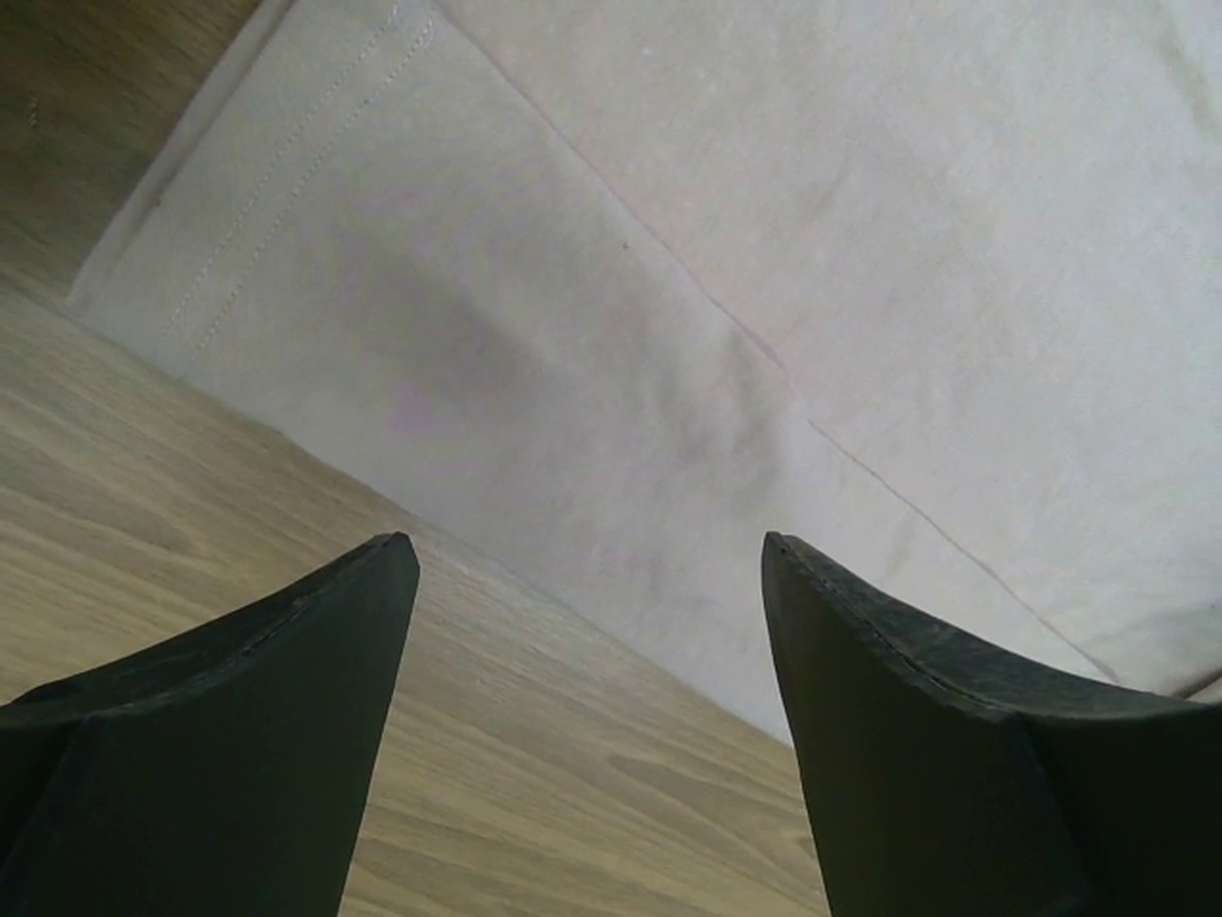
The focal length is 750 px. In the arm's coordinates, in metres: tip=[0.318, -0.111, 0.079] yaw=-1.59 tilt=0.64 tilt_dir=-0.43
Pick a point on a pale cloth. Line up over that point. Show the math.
Pale cloth: at (634, 285)
Where the gripper would land: (528, 457)
Error right in the picture ≈ 0.030 m
Error up in the picture ≈ 0.047 m
Picture right, in the arm's axes = (cos(yaw), sin(yaw)) = (cos(-1.59), sin(-1.59)) = (-0.019, -1.000)
Picture up, in the arm's axes = (-sin(yaw), cos(yaw)) = (1.000, -0.019)
Move = error right × picture right + error up × picture up = 0.030 × (-0.019, -1.000) + 0.047 × (1.000, -0.019) = (0.046, -0.031) m
Target = tip + move = (0.318, -0.111) + (0.046, -0.031) = (0.364, -0.142) m
Length of the move = √(0.046² + (-0.031)²) = 0.055 m
Already lined up (within 0.02 m)? 0.055 ≥ 0.02, so no
